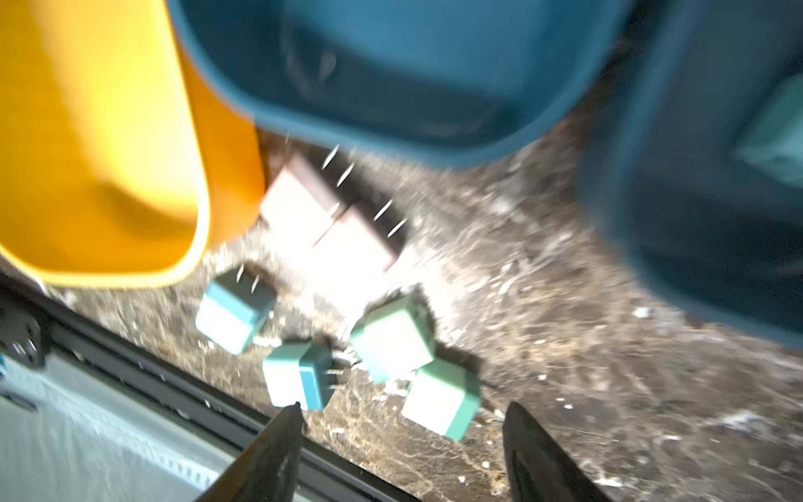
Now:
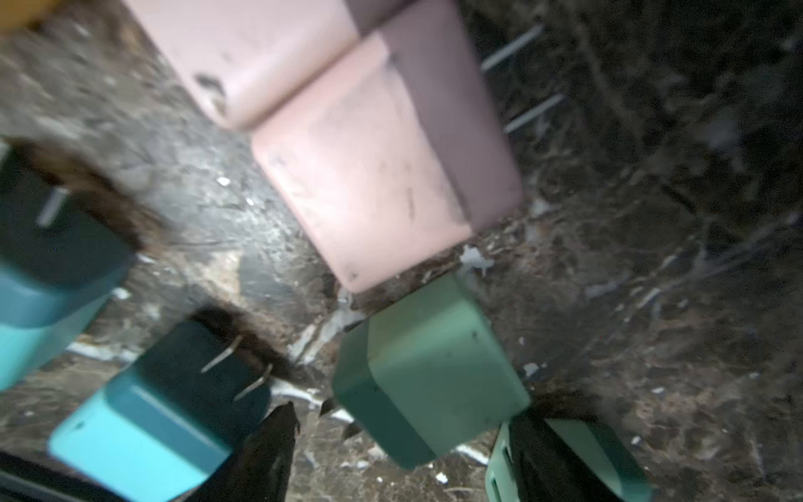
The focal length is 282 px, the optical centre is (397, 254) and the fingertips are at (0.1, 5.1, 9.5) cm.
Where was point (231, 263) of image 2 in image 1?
[309, 297]
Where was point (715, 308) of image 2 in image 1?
[549, 288]
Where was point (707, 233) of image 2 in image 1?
[520, 251]
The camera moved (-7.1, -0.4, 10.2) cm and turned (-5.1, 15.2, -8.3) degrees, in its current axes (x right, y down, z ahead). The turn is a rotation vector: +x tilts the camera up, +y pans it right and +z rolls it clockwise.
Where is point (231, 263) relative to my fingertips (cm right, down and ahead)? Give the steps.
Match in image 1: (309, 297)
Lens distortion: small, but non-square pixels can throw off triangulation
Estimated depth ≈ 8.9 cm
Right of the camera = (x − centre x) × depth ÷ focal length = (231 − 397) × 8.9 ÷ 282 = -5.2 cm
Down from the camera = (y − centre y) × depth ÷ focal length = (263 − 254) × 8.9 ÷ 282 = 0.3 cm
From the fingertips = (right, down, depth) − fingertips = (-5.2, 0.3, 8.9) − (0.1, 5.1, 9.5) = (-5.3, -4.8, -0.6) cm
Between the fingers? no
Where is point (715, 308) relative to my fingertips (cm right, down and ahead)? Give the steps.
Match in image 1: (549, 288)
Lens distortion: small
Without the rotation = (549, 288) rotated by (5.1, -15.2, 8.3) degrees = (458, 275)
Parallax in x = 458 − 715 = -257 px
Pixels from centre = 458 − 397 = 61 px
Depth = (focal length × move right − pixels from centre × move ahead) ÷ parallax = (282 × (-7.1) − 61 × 10.2) ÷ (-257) = (-2002.2 − 622.2) ÷ (-257) = -2624.4 ÷ (-257) = 10.2 cm
Right of the camera ≈ 11.6 cm
Down from the camera ≈ 1.8 cm
From the fingertips = (right, down, depth) − fingertips = (11.6, 1.8, 10.2) − (0.1, 5.1, 9.5) = (11.5, -3.3, 0.7) cm
Between the fingers? no
